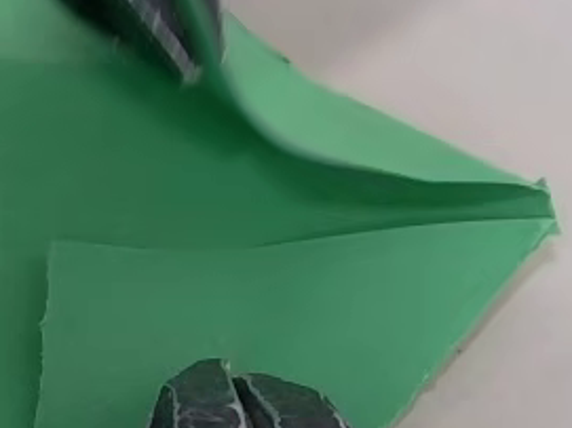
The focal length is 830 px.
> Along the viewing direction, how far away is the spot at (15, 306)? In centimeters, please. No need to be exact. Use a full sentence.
The depth of the spot at (15, 306) is 11 cm.
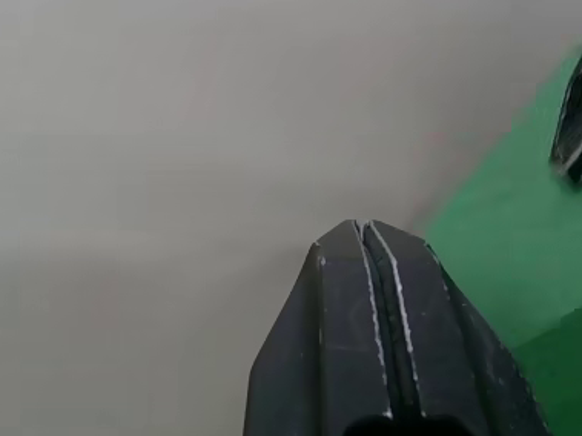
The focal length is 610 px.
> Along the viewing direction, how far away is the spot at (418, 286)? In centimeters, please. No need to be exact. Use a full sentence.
The depth of the spot at (418, 286) is 7 cm.
